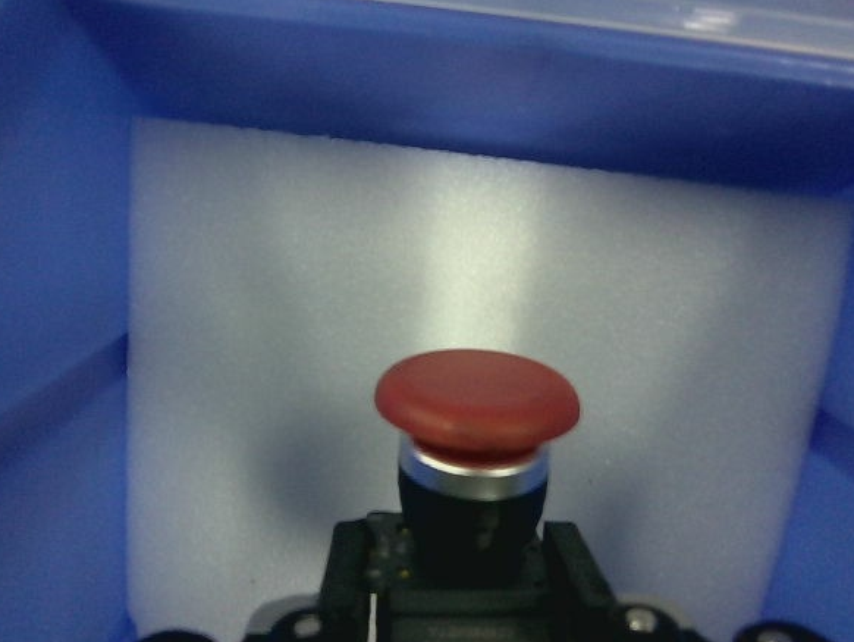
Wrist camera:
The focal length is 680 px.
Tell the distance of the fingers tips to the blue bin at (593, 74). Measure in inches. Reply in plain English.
Straight-line range from the fingertips to the blue bin at (593, 74): 4.4 inches.
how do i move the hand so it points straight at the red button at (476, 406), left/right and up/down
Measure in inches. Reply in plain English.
Centering the claw on the red button at (476, 406) means moving it 0.1 inches right and 1.7 inches up.
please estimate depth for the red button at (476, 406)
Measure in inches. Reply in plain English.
Relative to the camera, the red button at (476, 406) sits at a depth of 5.1 inches.
